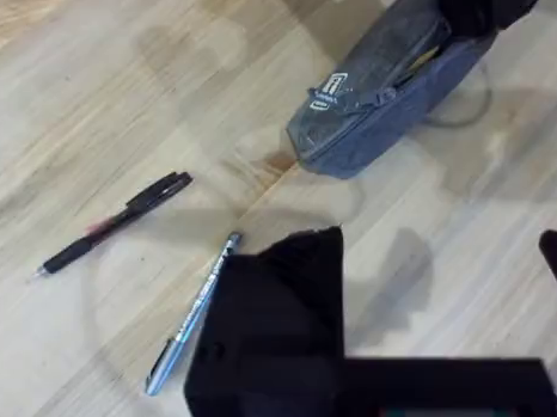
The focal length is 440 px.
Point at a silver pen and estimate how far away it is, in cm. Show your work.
Position in the image: (173, 347)
Edge pixels: (148, 393), (241, 233)
Size in pixels = √((241 − 148)² + (393 − 233)²) = 185 px
Real size ≈ 14.4 cm
Depth = focal length × real size / size in pixels = 440 × 14.4 / 185 = 34.2 cm
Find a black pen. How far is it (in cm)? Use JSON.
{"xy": [173, 183], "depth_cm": 36.0}
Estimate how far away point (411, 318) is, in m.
0.404
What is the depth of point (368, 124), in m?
0.328
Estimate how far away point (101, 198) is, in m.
0.354
